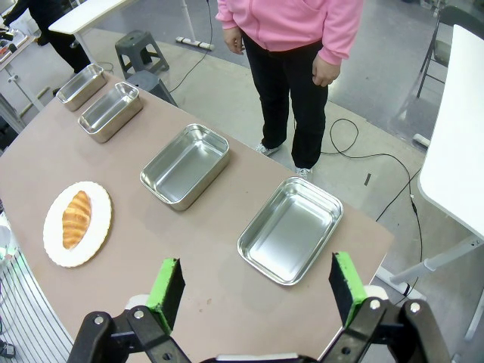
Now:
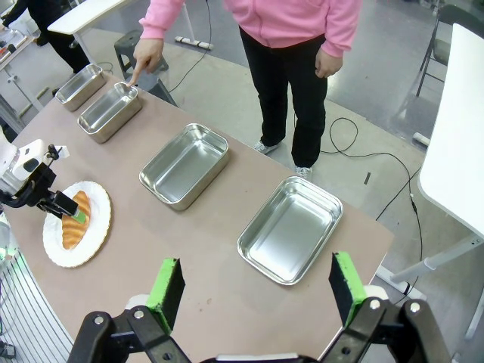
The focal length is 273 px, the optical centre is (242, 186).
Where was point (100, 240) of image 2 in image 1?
[101, 240]
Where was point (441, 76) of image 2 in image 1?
[441, 78]
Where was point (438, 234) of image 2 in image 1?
[438, 235]
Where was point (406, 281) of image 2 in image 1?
[406, 282]
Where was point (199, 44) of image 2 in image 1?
[200, 44]
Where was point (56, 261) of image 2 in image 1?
[56, 260]
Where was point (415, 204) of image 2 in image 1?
[415, 205]
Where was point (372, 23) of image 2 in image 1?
[373, 24]
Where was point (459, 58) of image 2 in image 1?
[459, 59]
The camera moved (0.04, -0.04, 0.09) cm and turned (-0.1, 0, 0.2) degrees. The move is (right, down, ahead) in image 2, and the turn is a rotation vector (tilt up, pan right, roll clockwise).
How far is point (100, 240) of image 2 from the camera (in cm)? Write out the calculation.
Match in image 1: (101, 240)
Lens distortion: too large to triangulate
Depth ≈ 53.9 cm
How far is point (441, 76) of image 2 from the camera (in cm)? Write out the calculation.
Match in image 1: (441, 78)
Lens distortion: too large to triangulate
Depth ≈ 186.0 cm
